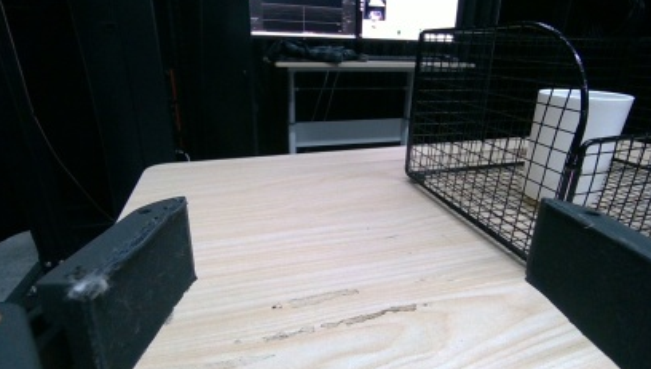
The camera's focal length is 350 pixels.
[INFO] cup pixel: column 602, row 123
